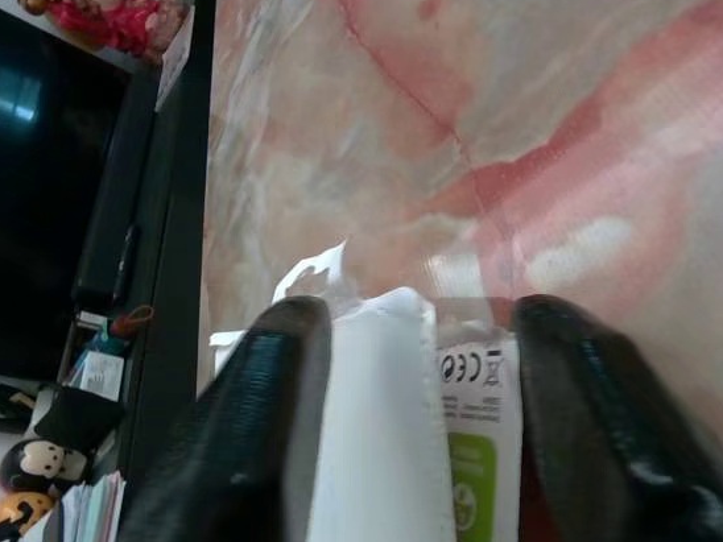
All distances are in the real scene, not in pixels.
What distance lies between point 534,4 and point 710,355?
0.103 m

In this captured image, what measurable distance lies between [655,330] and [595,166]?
0.128 ft

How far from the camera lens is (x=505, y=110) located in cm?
13.7

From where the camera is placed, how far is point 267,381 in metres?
0.066

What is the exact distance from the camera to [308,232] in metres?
0.203

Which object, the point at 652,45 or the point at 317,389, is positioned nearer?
the point at 317,389

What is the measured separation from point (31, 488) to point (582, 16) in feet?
4.021

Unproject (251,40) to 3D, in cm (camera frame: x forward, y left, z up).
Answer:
(35.3, 7.2, 15.1)

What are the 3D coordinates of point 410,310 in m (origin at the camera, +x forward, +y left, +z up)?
(0.139, -0.013, -0.010)

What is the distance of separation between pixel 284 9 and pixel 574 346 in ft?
0.962

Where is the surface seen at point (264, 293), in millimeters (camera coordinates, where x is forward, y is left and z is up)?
(220, 40, -9)

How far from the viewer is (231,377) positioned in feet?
0.222

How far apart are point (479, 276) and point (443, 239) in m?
0.019

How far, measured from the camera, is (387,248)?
0.522ft

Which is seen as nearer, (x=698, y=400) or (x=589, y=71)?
(x=698, y=400)

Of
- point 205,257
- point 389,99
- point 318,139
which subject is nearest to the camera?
point 389,99

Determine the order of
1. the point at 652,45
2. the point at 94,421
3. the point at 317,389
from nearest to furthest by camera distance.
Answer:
the point at 317,389 → the point at 652,45 → the point at 94,421

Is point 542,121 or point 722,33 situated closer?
point 722,33

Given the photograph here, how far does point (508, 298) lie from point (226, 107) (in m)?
0.285

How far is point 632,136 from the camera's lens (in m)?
0.105

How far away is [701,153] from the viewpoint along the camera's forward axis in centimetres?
9.3

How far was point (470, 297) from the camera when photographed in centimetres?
12.6

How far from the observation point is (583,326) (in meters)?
0.092
